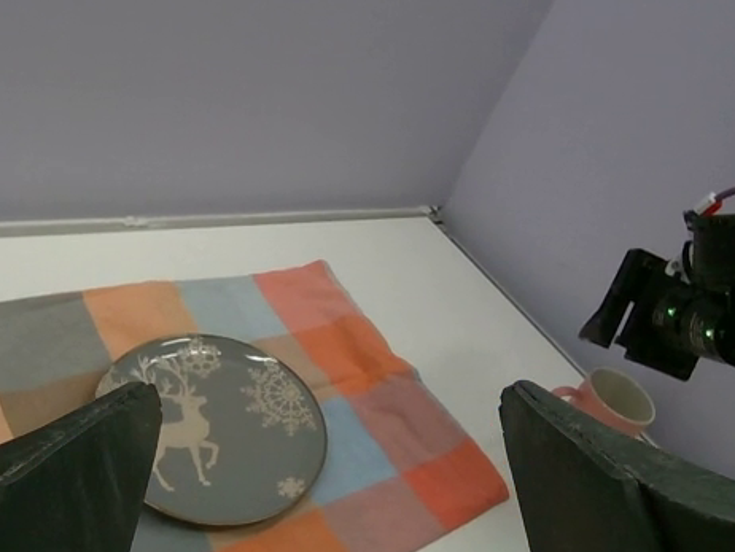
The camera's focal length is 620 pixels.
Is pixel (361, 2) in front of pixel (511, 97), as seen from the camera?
Yes
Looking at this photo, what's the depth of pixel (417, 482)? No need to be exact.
61 cm
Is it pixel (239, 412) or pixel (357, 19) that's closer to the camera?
Pixel (239, 412)
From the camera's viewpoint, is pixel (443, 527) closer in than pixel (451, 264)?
Yes
